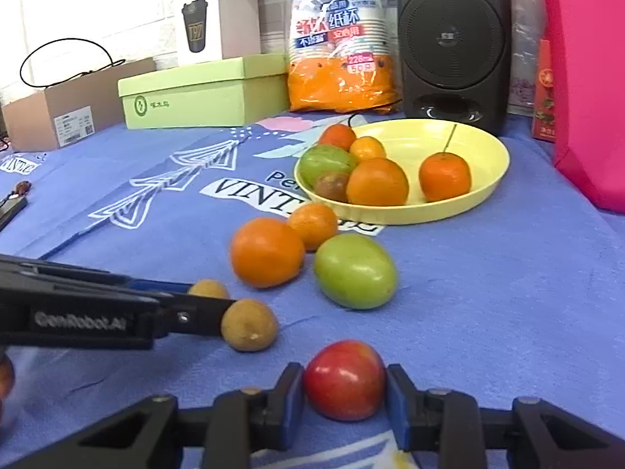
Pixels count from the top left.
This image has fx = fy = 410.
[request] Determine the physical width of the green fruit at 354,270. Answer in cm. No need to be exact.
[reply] around 4 cm
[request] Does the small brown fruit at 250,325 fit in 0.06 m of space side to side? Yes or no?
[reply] yes
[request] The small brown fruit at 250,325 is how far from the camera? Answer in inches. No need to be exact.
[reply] around 7 in
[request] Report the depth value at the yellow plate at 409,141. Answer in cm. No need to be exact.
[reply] around 40 cm
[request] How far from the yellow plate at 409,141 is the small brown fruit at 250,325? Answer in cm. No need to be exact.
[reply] around 29 cm
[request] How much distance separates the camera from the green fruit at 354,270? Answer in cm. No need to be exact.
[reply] around 20 cm
